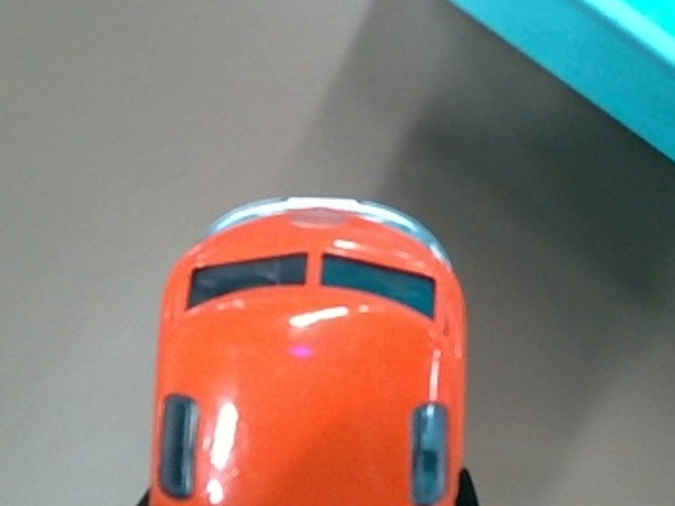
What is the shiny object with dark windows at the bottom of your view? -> A toy vehicle
What is the depth value of point x=54, y=206? Tell me briefly. -> It's 24.2 cm away.
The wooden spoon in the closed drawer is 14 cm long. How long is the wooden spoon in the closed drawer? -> The wooden spoon is 14 cm long.
I need to know which is nearer the camera, point x=273, y=432 or point x=507, y=345. Tell me briefly. -> I'd say point x=273, y=432.
Tell me the distance between the camera and the bus at x=307, y=411. Tell me briefly. -> 9.9 cm, roughly.
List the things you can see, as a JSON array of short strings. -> ["orange-red toy vehicle", "turquoise box or tray", "grey-brown surface"]
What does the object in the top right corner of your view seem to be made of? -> Plastic
